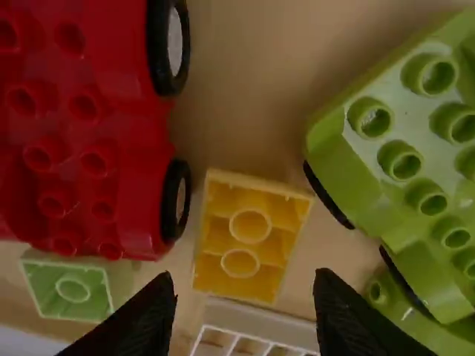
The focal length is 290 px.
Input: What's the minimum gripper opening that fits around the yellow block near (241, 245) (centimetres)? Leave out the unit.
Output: 3.0
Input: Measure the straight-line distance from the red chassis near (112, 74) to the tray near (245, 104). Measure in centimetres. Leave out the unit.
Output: 4.3
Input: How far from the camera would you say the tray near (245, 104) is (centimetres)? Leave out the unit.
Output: 9.6
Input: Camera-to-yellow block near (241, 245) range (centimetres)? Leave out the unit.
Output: 9.5
